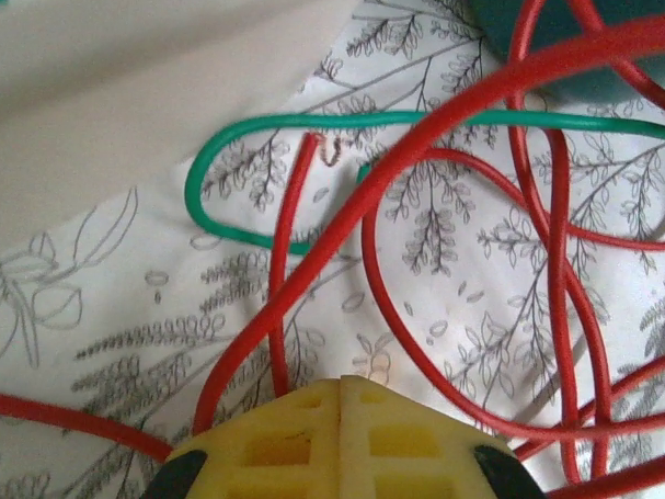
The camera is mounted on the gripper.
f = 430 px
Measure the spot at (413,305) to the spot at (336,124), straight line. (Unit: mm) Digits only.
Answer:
50
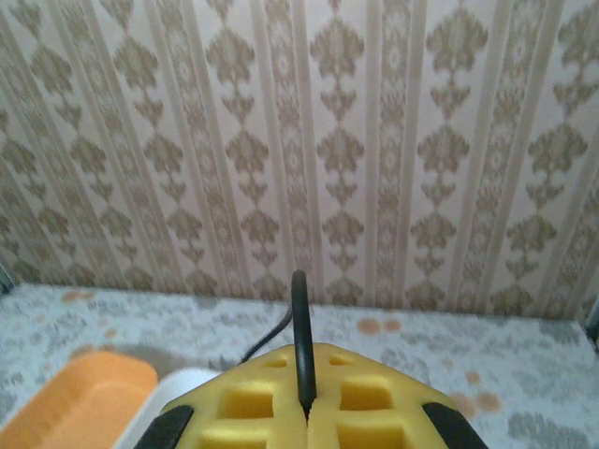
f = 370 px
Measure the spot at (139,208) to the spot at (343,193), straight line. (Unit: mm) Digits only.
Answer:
365
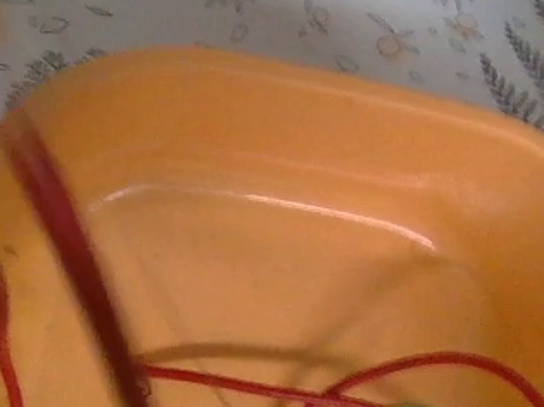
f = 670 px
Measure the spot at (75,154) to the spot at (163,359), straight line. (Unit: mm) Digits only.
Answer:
66
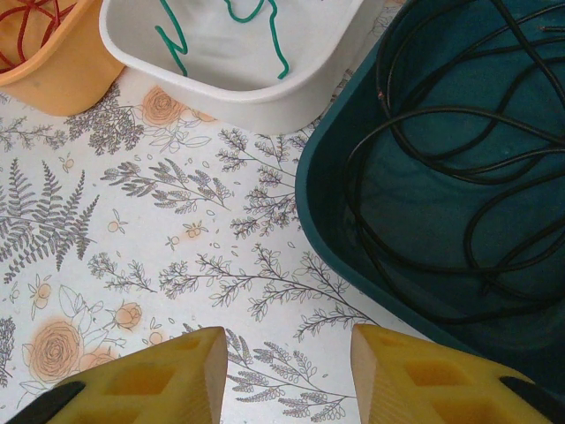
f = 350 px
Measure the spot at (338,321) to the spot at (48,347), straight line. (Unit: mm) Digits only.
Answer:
197
